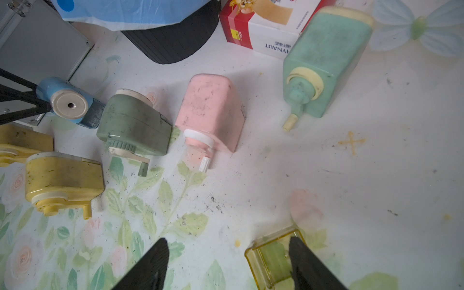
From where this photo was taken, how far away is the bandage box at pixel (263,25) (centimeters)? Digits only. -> 21.2
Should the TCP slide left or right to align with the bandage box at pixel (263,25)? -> right
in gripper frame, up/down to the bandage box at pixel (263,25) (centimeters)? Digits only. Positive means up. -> 13.0
